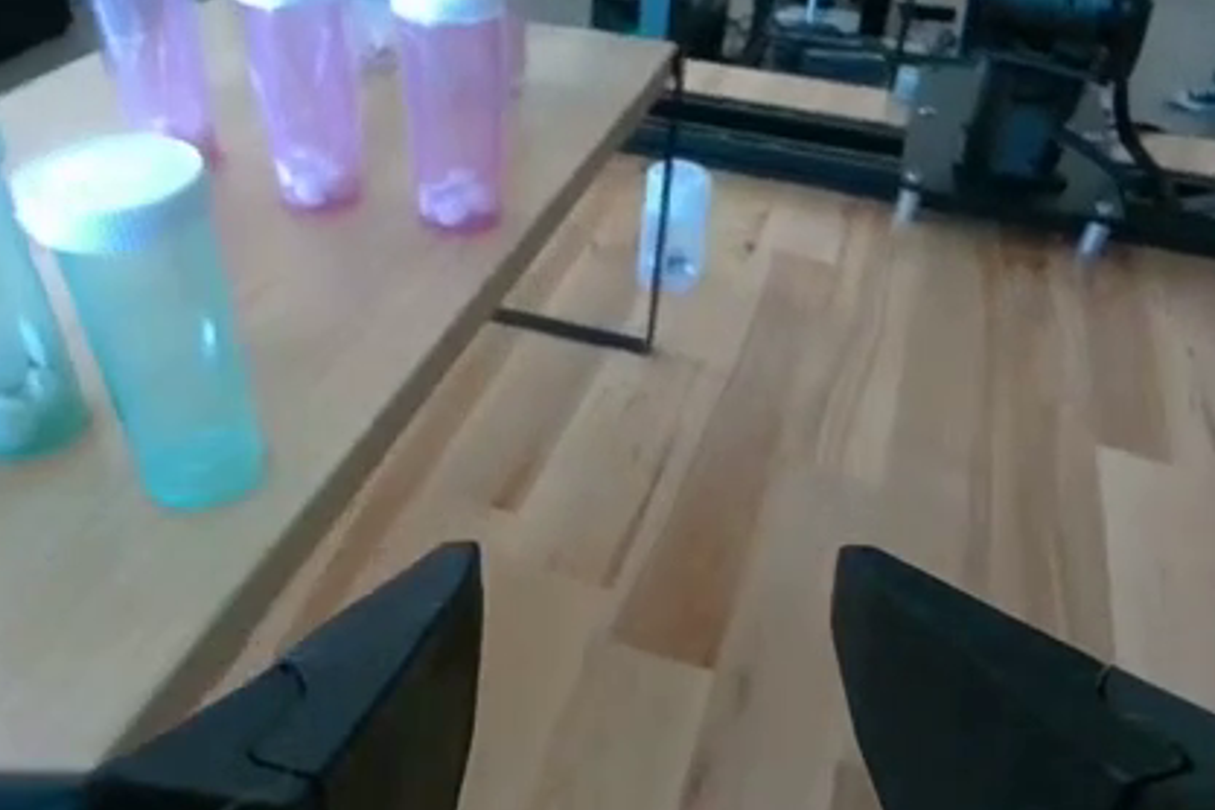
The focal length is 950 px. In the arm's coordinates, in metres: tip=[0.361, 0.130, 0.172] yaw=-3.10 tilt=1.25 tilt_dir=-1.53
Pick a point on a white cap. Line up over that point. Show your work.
White cap: pixel (106, 196)
Where the gripper would land: below the picture
Offset right in the picture ≈ -0.081 m
Offset up in the picture ≈ 0.052 m
Picture right, in the arm's axes = (cos(yaw), sin(yaw)) = (cos(-3.10), sin(-3.10)) = (-0.999, -0.042)
Picture up, in the arm's axes = (-sin(yaw), cos(yaw)) = (0.042, -0.999)
Move = offset right × picture right + offset up × picture up = -0.081 × (-0.999, -0.042) + 0.052 × (0.042, -0.999) = (0.083, -0.049) m
Target = tip + move = (0.361, 0.130) + (0.083, -0.049) = (0.444, 0.081) m
Length of the move = √(0.083² + (-0.049)²) = 0.096 m
Lined up to begin with (within 0.02 m)? 0.096 ≥ 0.02, so no
